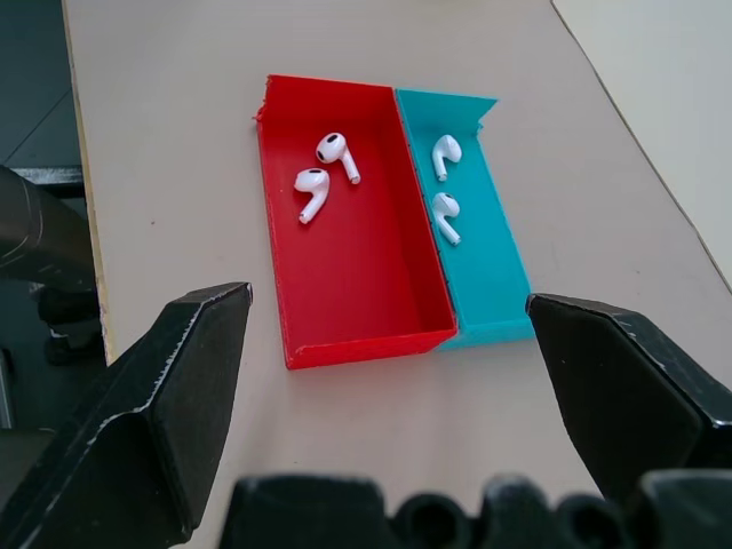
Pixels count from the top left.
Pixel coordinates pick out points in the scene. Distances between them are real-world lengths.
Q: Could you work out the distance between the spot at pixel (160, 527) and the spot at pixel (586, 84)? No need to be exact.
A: 46 cm
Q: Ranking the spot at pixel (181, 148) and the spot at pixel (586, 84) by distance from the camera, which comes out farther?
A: the spot at pixel (586, 84)
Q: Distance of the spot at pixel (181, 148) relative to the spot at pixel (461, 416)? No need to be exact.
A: 20 cm
